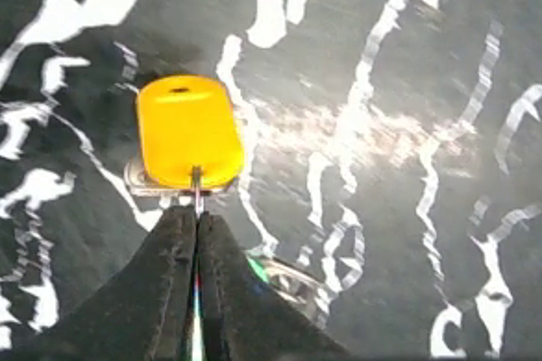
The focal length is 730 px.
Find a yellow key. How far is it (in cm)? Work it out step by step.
Position in the image: (189, 130)
Edge pixels: (140, 139), (239, 128)
Span in the image = sqrt((239 - 140)^2 + (139 - 128)^2) = 100 px
Actual span ≈ 2.5 cm
Distance from the camera = focal length * actual span / span in the image = 730 * 2.5 / 100 = 18.2 cm
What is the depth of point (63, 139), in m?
0.203
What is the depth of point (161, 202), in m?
0.213
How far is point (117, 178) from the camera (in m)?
0.209
